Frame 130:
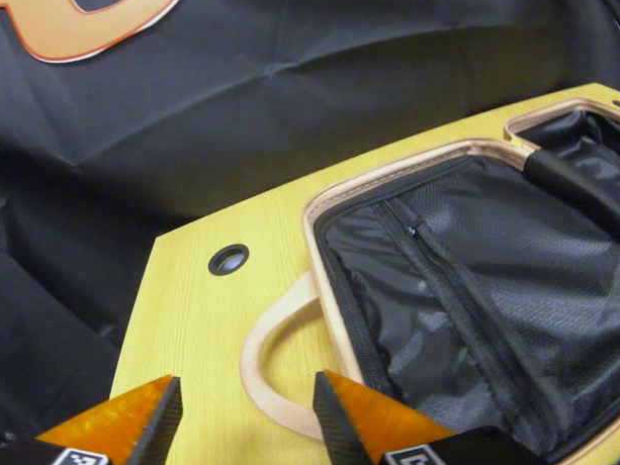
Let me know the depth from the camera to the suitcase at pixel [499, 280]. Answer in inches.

7.6 in

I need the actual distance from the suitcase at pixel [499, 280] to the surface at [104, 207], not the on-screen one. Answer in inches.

19.0 in

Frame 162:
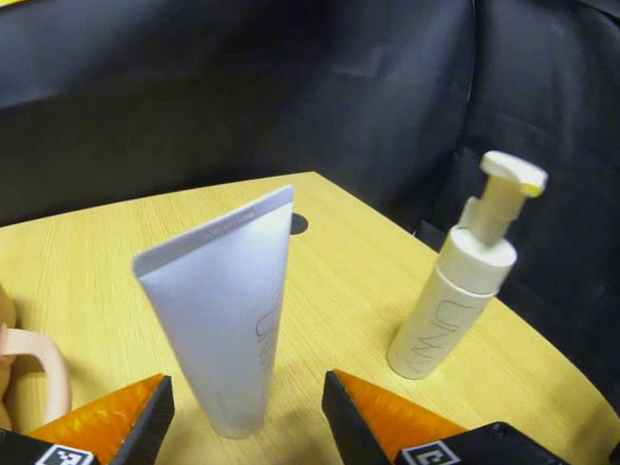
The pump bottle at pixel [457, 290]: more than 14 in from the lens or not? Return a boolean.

False

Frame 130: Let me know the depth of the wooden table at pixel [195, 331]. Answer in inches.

10.6 in

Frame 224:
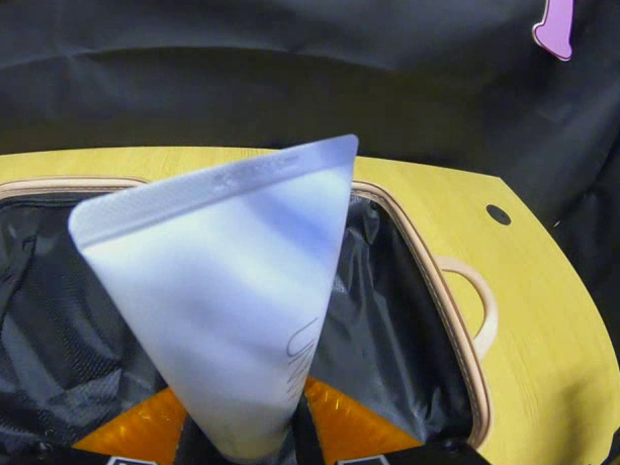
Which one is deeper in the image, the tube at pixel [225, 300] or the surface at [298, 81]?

The surface at [298, 81]

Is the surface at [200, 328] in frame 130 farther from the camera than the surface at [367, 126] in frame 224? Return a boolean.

False

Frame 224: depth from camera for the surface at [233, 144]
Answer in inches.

17.3 in

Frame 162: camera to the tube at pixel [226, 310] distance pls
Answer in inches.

3.4 in

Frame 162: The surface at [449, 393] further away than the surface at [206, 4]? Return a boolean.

False

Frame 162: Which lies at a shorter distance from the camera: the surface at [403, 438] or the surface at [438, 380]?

The surface at [403, 438]

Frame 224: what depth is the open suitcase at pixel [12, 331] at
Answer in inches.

6.0 in

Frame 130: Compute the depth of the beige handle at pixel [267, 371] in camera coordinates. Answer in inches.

8.5 in

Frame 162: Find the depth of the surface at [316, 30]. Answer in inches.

14.8 in

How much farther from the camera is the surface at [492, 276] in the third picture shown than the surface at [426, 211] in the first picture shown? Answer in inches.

4.3 in

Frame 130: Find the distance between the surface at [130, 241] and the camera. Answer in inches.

17.4 in

